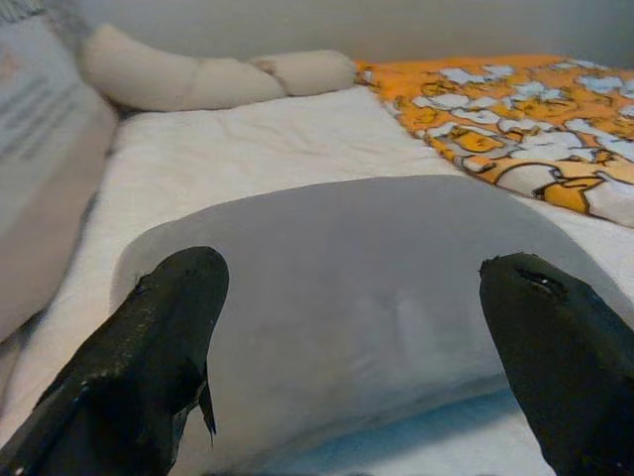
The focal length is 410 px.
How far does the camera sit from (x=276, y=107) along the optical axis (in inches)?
39.53

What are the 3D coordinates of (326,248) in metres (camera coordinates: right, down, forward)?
(0.004, 0.006, 0.287)

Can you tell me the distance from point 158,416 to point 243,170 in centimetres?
67.7

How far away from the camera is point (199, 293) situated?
0.083 meters

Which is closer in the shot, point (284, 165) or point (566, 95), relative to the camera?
point (284, 165)

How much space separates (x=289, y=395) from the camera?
0.733 feet

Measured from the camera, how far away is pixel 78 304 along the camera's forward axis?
0.430 metres

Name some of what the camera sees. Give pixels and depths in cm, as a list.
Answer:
- grey pillow [347, 288]: 26.5 cm

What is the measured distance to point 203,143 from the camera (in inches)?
32.21

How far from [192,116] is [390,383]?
873 mm

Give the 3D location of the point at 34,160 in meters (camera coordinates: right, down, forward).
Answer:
(-0.366, -0.102, 0.510)

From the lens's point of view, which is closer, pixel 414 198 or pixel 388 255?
pixel 388 255

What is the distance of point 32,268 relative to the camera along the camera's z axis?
1.377 feet

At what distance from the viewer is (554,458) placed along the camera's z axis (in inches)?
2.90

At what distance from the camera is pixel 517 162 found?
0.633m

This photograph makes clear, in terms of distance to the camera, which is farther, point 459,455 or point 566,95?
point 566,95

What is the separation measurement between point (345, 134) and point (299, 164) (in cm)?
17.0

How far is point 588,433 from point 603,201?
607 mm
